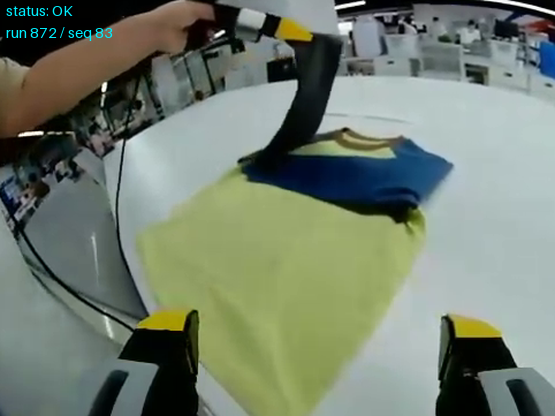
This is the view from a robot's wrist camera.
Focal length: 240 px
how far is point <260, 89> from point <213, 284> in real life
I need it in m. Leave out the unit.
1.405
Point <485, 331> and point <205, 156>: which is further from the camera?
point <205, 156>
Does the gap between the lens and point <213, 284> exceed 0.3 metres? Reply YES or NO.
NO
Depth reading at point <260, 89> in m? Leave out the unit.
1.391
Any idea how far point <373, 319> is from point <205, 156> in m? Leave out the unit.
0.541
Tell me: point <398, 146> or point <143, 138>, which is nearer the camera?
point <398, 146>
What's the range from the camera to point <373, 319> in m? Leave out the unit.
0.163
